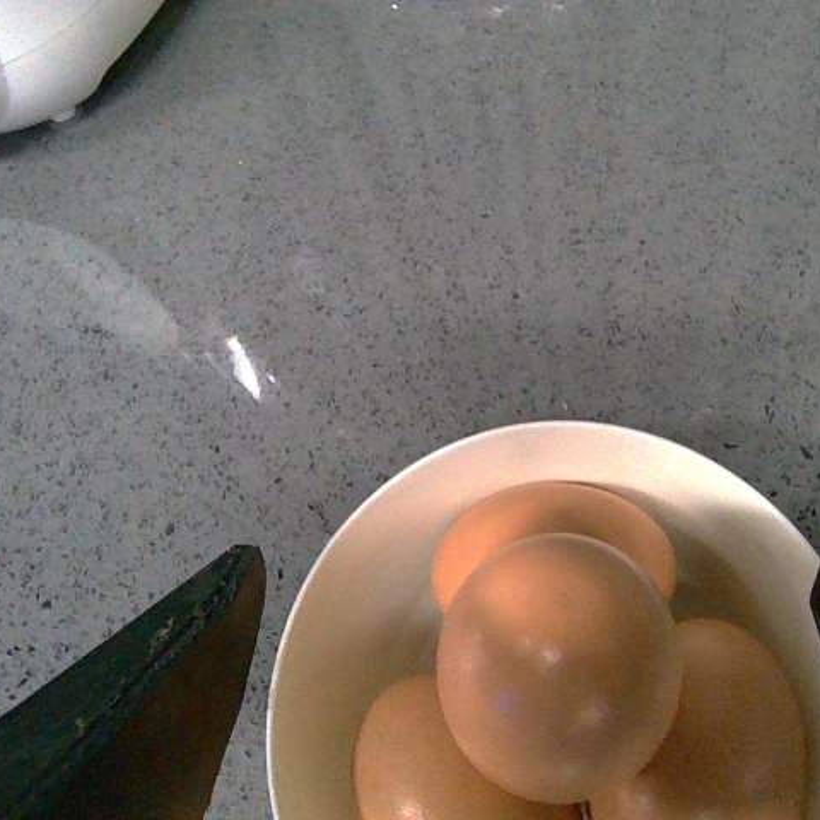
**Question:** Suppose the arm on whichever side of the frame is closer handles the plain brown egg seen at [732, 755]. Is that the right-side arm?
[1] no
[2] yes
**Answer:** [2]

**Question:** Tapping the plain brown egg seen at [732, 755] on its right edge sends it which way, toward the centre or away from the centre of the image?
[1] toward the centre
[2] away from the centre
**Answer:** [1]

